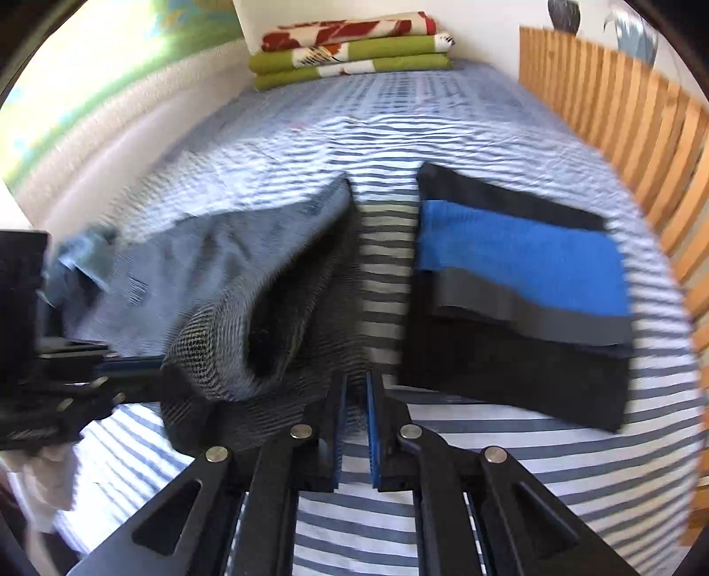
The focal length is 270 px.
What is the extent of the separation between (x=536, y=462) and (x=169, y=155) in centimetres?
122.0

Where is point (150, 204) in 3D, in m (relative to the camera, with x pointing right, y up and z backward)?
(-0.495, 0.237, -0.486)

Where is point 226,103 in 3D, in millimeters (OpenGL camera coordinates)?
(-716, 1106, -1079)

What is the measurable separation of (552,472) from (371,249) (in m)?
0.25

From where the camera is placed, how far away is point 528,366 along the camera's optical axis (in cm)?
15.7

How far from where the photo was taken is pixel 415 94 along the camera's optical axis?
0.56 metres

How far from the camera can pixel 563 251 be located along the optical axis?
0.18 metres

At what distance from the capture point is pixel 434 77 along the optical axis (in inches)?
26.67

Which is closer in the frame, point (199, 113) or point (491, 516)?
point (491, 516)

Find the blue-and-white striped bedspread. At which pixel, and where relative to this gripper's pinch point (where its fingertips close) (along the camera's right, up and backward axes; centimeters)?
[399, 133], offset (7.4, 32.6, -26.8)

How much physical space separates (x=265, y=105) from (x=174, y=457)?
3.563ft

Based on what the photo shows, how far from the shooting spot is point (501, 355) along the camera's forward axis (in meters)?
0.16

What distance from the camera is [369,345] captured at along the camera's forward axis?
0.21 meters

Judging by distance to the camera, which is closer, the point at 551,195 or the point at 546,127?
the point at 551,195

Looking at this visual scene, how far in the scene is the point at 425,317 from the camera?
0.19 m

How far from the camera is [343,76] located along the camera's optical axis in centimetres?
84.8

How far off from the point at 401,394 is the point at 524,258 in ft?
0.47

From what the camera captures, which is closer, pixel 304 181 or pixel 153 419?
pixel 153 419
